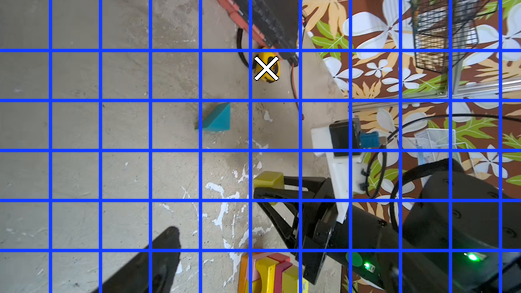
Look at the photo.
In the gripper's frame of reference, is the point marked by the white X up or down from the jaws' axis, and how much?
In the eye-in-hand camera, the up/down gap between the gripper's aim and the point marked by the white X is 0.4 cm up.

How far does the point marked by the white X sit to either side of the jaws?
The lateral offset of the point marked by the white X from the gripper fingertips is 2.0 cm left.

